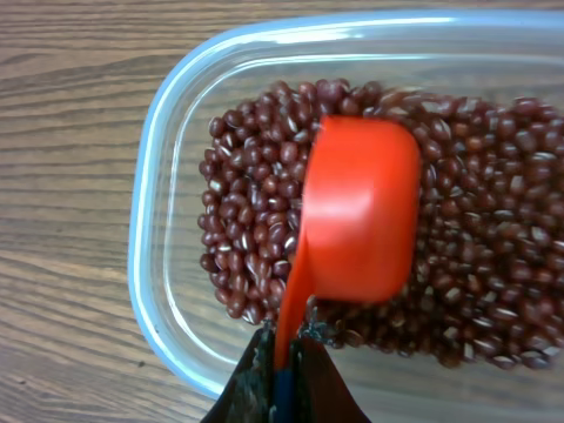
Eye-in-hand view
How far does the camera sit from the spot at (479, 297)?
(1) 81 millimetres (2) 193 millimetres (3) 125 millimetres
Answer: (3)
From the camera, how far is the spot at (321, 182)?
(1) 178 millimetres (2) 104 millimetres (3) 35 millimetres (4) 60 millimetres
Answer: (2)
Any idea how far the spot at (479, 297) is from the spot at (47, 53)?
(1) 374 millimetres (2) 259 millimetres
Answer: (2)
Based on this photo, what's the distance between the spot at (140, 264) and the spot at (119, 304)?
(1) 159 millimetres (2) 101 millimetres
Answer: (2)
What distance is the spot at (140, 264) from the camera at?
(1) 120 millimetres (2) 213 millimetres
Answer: (1)
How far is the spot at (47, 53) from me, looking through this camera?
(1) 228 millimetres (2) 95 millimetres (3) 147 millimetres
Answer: (1)
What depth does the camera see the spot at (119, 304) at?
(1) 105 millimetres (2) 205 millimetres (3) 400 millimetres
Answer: (2)
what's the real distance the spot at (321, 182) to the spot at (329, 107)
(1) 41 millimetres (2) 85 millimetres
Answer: (1)
